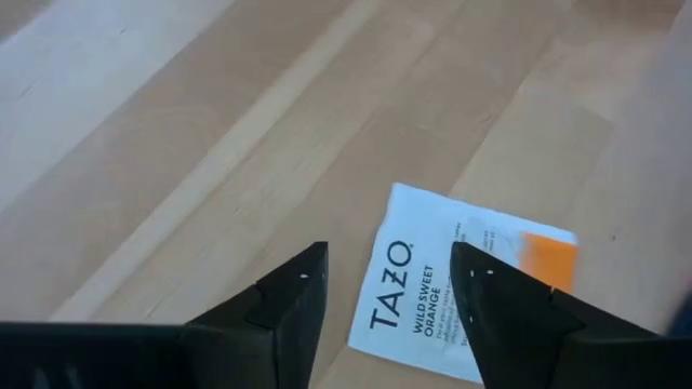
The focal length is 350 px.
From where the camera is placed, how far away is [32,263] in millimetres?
130

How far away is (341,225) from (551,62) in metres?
0.137

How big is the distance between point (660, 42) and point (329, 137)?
0.185 metres

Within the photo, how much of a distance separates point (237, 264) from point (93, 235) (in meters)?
0.057

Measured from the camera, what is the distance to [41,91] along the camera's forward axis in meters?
0.153

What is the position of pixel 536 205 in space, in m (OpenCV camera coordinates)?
(0.082, 0.004, 0.152)

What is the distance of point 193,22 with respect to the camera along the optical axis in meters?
0.170

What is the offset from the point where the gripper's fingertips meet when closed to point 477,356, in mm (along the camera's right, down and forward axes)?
(20, 18, -29)

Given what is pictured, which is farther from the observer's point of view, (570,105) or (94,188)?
(570,105)

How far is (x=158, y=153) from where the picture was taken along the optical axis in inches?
5.81

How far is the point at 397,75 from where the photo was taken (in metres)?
0.168

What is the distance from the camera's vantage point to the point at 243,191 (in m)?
0.145

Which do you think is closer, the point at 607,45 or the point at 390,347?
the point at 390,347

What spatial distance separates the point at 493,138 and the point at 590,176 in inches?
1.85

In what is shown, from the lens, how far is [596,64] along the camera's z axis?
0.178 meters

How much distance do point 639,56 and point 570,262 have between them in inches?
4.83

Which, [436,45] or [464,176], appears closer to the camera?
[464,176]

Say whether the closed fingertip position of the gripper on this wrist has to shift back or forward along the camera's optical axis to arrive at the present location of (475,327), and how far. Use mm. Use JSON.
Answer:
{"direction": "back", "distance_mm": 28}

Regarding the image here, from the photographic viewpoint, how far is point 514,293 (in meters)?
0.071

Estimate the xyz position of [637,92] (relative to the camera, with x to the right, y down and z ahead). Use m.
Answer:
(0.144, -0.053, 0.174)

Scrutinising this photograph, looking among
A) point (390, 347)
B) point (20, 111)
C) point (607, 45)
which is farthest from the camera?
point (607, 45)

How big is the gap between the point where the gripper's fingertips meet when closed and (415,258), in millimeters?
33

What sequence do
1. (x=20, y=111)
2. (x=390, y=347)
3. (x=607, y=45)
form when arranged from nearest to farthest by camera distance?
(x=390, y=347) < (x=20, y=111) < (x=607, y=45)

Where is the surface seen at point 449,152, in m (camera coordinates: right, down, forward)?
(0.045, -0.020, 0.157)

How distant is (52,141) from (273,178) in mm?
94

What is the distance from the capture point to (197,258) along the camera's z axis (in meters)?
0.135

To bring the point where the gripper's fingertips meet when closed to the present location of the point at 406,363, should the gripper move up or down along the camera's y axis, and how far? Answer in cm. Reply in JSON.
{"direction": "down", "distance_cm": 4.1}
